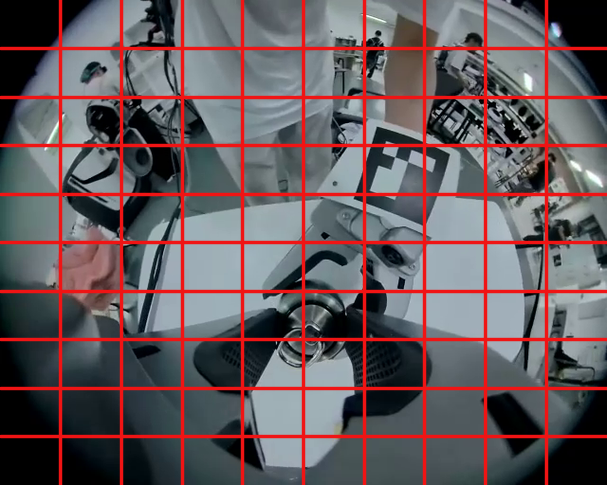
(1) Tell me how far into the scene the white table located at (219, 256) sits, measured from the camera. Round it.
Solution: Estimated at 25 centimeters.
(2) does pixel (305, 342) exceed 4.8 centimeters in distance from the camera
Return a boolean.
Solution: True
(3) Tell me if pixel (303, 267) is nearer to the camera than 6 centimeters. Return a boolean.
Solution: False
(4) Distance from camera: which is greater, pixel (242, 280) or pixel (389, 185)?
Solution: It's pixel (242, 280).
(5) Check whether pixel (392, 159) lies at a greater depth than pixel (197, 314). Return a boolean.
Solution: False
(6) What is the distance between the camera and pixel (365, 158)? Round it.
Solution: Looks like 8 centimeters.
